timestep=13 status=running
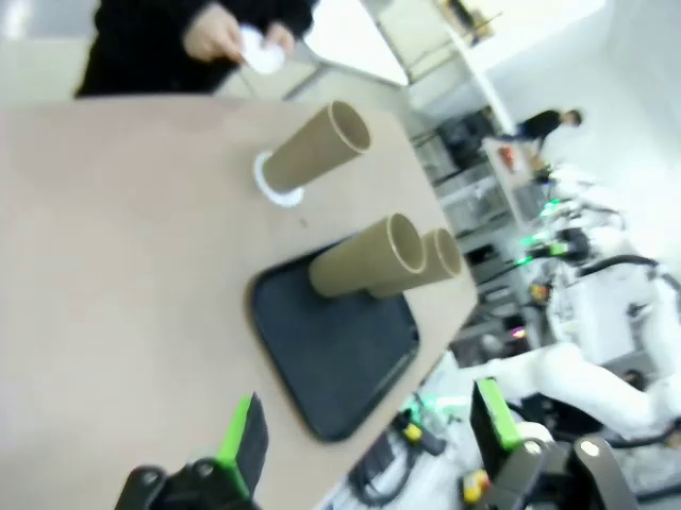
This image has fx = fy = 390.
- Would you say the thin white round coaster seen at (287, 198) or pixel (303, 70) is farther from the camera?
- pixel (303, 70)
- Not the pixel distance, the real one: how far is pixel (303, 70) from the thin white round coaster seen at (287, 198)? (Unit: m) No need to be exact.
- 2.1 m
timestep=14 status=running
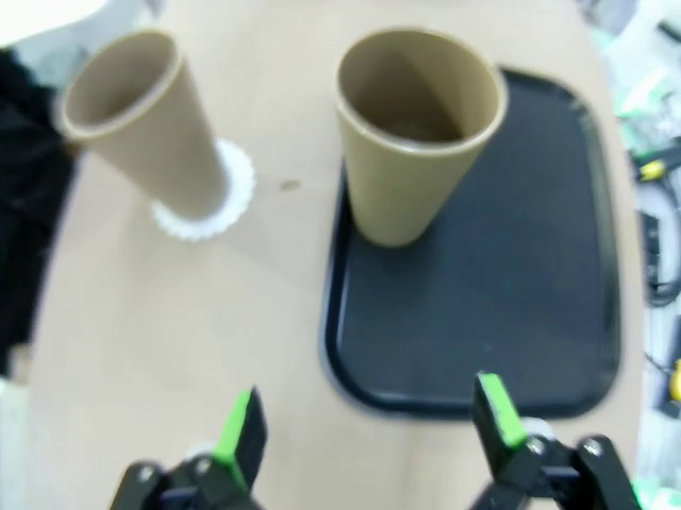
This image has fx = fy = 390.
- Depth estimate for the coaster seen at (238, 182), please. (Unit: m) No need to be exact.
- 0.3 m
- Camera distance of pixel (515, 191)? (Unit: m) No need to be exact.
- 0.3 m
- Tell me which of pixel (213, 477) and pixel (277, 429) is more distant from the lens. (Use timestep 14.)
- pixel (277, 429)
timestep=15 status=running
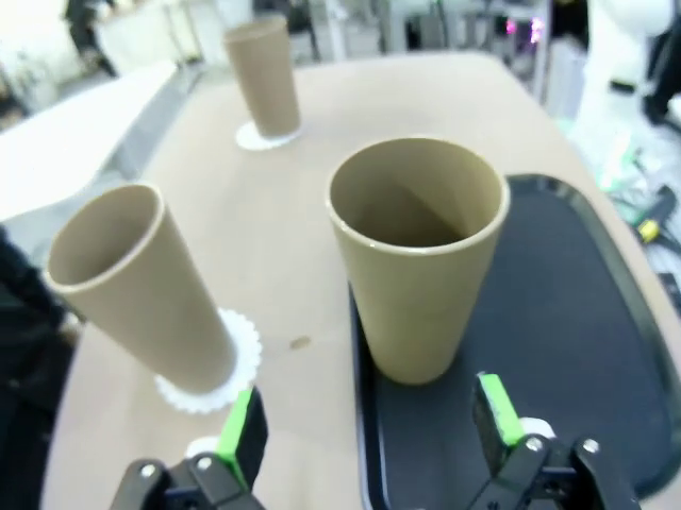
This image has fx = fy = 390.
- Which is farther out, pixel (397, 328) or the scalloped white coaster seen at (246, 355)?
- the scalloped white coaster seen at (246, 355)
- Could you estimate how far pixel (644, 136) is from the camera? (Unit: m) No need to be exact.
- 0.5 m
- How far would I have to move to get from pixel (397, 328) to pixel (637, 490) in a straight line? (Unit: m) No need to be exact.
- 0.2 m
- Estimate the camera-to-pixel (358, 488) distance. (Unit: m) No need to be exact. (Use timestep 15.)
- 0.2 m
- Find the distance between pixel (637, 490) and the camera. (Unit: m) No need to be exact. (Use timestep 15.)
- 0.2 m
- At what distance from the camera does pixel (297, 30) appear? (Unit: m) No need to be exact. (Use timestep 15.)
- 2.4 m
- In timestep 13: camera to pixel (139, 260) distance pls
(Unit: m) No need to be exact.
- 0.4 m
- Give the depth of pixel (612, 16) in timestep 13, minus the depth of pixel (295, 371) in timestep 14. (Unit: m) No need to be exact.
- 2.2 m
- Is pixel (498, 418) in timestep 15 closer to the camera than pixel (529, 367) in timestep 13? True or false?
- true
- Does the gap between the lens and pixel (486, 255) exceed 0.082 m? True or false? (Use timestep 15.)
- true
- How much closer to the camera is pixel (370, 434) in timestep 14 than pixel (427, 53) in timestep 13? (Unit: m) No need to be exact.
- 3.3 m
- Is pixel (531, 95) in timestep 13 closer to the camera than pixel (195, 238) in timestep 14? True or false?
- false
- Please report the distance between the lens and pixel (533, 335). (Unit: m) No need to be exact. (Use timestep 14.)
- 0.3 m
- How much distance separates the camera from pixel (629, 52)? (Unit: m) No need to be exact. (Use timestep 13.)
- 2.8 m
